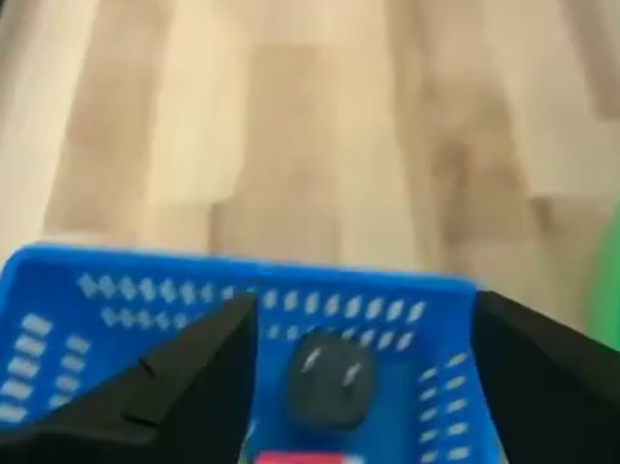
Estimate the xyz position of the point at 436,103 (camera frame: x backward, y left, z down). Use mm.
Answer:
(-270, -63, -64)

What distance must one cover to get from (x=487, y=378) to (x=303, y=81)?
20.9cm

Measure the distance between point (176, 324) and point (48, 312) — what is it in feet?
0.140

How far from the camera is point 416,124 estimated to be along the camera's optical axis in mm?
265

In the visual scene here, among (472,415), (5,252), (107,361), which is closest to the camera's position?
(472,415)

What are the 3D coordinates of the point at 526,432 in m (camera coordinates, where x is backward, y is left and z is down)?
(-0.085, -0.033, 0.031)

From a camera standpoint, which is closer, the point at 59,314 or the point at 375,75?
the point at 59,314

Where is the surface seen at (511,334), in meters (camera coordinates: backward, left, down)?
(-0.089, -0.033, 0.017)

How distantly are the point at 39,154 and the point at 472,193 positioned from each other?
20.3 cm

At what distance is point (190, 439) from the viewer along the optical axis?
67mm

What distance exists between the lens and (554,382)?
0.250 ft

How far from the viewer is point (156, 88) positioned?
275 mm

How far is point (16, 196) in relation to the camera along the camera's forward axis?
24.8 cm

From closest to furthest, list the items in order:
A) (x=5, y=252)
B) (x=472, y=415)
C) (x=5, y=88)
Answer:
(x=472, y=415) → (x=5, y=252) → (x=5, y=88)

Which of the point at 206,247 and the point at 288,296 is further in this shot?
the point at 206,247

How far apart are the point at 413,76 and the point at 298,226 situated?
0.103m

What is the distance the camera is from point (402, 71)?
27.9 cm

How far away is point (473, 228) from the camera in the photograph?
24.0cm

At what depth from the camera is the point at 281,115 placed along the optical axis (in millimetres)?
268

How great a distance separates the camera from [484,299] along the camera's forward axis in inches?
4.04

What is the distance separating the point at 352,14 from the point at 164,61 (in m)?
0.104

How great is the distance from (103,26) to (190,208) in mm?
126

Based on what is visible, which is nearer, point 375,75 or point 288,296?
point 288,296
